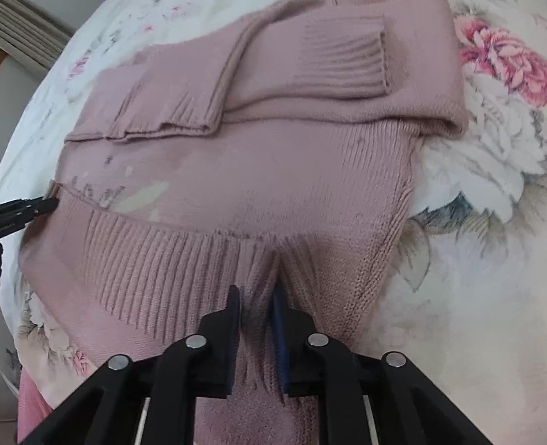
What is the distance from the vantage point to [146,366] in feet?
0.22

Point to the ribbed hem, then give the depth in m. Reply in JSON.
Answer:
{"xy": [154, 259], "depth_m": 0.152}

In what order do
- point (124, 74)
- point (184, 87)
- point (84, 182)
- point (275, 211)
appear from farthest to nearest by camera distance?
point (124, 74)
point (84, 182)
point (184, 87)
point (275, 211)

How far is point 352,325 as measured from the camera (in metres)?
0.11

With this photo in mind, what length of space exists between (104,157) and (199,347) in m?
0.27

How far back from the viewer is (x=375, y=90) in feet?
0.44

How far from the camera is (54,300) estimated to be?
185 millimetres

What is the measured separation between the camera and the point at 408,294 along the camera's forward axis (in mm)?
104

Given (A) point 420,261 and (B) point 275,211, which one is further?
(B) point 275,211

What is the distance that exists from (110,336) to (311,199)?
17.0cm

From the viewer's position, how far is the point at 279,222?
138mm

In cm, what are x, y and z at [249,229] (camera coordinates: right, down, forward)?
(-1.3, 0.4, 14.4)

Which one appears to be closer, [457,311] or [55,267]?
[457,311]

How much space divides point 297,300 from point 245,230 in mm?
51

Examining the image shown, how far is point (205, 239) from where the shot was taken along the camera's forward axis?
144 mm

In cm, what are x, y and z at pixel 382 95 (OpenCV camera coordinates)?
(6.8, -7.7, 13.3)

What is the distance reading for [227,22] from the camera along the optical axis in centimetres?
24.3

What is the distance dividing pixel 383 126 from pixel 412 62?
63 millimetres
